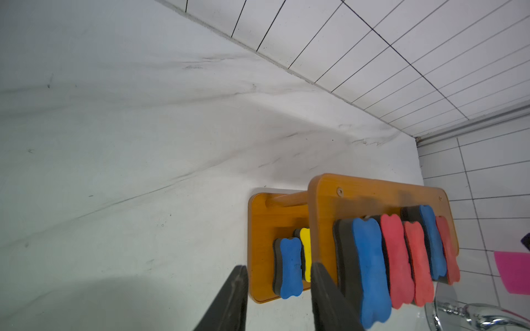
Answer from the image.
Edge to edge, the blue eraser at (288, 286) spans 38mm.
The blue eraser at (288, 286) sits 246mm from the camera.
